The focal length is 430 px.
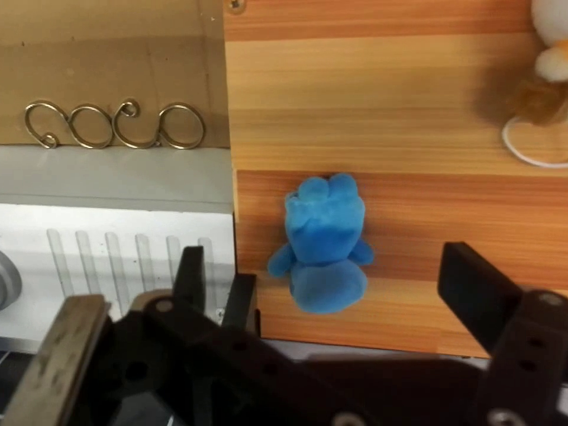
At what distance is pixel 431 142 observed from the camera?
0.203m

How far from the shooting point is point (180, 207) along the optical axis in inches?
9.41

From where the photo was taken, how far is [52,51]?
0.291 metres

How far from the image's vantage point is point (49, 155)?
12.41 inches

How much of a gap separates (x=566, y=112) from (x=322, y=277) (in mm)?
120

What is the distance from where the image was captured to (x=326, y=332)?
261 mm

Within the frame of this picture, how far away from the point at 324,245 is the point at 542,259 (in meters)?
0.108

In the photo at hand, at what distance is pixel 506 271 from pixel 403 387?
16.9cm

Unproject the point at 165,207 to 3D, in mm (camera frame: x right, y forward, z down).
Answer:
(-67, 239, -3)

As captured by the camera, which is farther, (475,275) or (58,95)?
(58,95)

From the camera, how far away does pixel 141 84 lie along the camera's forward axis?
11.83 inches

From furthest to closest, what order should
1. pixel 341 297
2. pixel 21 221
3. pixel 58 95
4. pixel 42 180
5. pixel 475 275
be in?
1. pixel 58 95
2. pixel 42 180
3. pixel 21 221
4. pixel 341 297
5. pixel 475 275

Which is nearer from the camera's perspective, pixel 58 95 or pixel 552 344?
pixel 552 344

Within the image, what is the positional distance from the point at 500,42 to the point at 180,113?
0.678 ft

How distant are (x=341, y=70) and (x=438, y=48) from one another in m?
0.039

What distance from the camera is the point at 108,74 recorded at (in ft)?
0.975

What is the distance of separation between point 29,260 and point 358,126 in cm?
20.8

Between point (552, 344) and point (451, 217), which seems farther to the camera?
point (451, 217)

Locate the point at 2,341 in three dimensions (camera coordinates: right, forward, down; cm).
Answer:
(-19.5, 28.7, 9.0)

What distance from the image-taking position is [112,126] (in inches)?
12.45

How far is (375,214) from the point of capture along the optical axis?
0.732ft

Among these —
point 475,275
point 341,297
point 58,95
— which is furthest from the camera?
point 58,95

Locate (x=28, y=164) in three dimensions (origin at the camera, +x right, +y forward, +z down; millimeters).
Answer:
(-185, 301, -35)
